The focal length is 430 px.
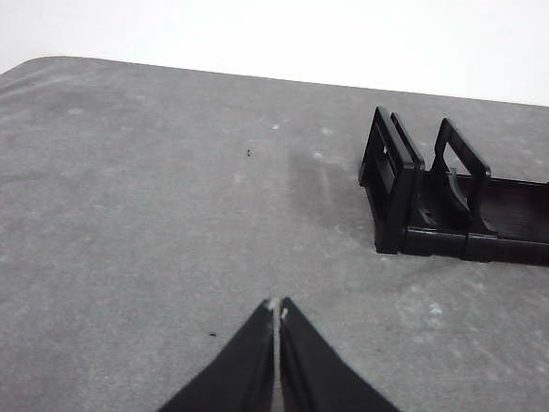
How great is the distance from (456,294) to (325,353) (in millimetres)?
248

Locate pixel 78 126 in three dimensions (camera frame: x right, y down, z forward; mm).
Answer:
(-218, -88, 481)

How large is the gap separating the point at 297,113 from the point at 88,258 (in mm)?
361

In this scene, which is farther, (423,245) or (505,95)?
(505,95)

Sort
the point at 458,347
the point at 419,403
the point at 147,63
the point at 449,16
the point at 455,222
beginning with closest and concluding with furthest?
the point at 419,403 → the point at 458,347 → the point at 455,222 → the point at 449,16 → the point at 147,63

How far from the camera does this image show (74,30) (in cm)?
68.2

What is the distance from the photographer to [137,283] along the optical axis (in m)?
0.285

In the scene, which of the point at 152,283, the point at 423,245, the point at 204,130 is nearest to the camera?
the point at 152,283

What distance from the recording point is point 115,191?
0.376 m

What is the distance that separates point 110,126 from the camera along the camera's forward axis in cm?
48.9

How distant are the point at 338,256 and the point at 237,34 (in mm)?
477

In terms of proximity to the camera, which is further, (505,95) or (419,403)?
(505,95)

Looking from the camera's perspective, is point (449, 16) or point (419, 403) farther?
point (449, 16)

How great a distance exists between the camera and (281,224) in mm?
357

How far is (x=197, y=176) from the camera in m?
0.411

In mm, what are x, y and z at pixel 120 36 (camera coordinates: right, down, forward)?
(-244, -269, 684)

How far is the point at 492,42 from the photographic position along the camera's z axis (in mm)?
672

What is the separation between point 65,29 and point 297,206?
1.761 feet

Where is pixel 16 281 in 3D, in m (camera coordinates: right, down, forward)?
(-0.166, 0.049, 0.277)

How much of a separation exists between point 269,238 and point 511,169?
326mm

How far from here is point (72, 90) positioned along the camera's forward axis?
0.570 metres

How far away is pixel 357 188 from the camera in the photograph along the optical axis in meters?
0.422

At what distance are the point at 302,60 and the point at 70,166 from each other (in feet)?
1.384
